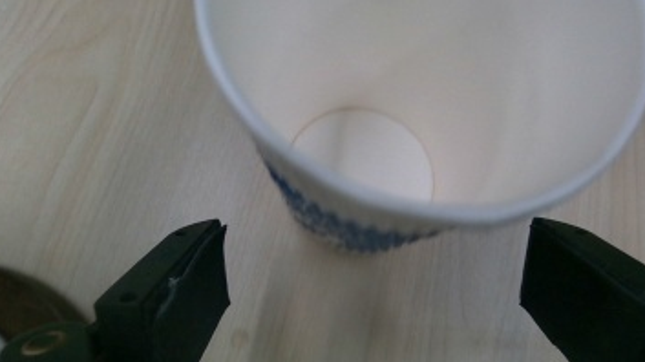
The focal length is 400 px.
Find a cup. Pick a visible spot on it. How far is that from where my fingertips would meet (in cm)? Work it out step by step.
Where the fingertips would meet: at (370, 242), depth ≈ 11.4 cm
Cup: at (508, 66), depth ≈ 9.8 cm
Forward = object depth - fingertip depth = 9.8 - 11.4 = -1.6 cm
Right of the fingertips ≈ 3.3 cm
Down from the fingertips ≈ -4.5 cm
Distance = √(forward² + right² + down²) = √((-1.6)² + 3.3² + (-4.5)²) = 5.8 cm
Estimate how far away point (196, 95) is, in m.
0.156
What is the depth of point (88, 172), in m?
0.143
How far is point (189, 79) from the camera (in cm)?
15.7
